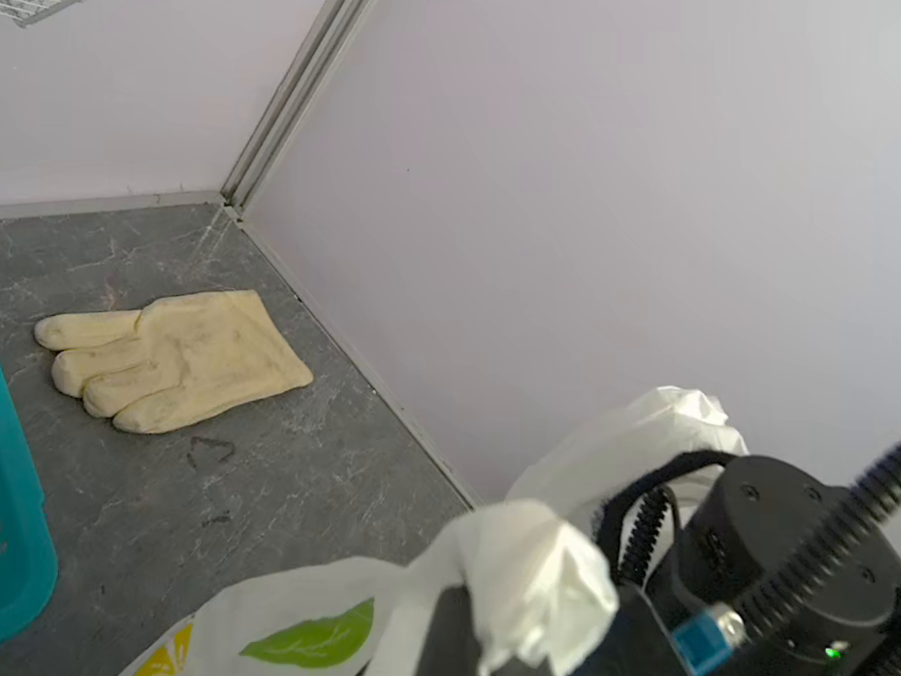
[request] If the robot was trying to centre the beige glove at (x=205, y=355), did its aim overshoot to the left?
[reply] no
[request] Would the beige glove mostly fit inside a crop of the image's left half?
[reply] yes
